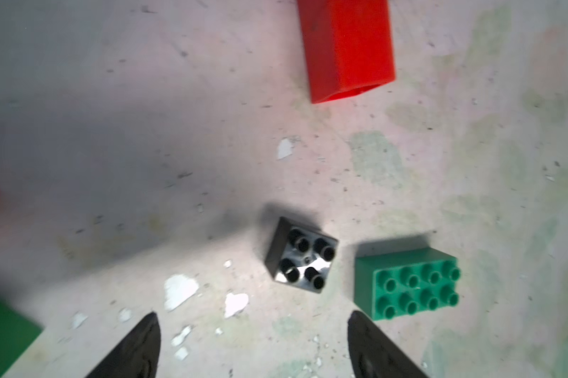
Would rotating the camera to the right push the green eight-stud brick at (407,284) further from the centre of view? no
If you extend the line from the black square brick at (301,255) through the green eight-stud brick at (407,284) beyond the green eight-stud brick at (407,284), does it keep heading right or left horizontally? right
